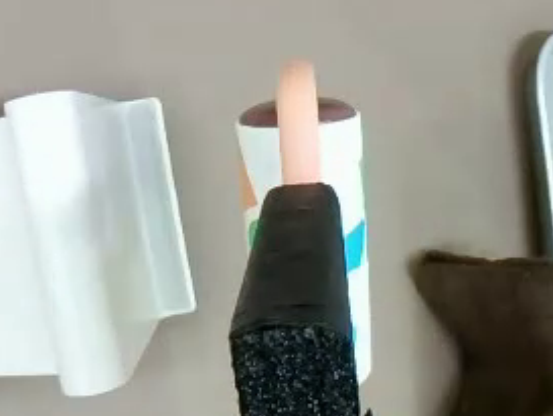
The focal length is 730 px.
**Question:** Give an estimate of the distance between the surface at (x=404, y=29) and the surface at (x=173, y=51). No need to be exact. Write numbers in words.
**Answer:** seventeen centimetres

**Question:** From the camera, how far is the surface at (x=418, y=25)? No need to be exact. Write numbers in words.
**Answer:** forty-eight centimetres

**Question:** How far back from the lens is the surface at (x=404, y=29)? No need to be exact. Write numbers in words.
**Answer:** forty-seven centimetres

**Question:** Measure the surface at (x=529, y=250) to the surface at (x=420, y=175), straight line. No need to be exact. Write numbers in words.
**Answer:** thirteen centimetres

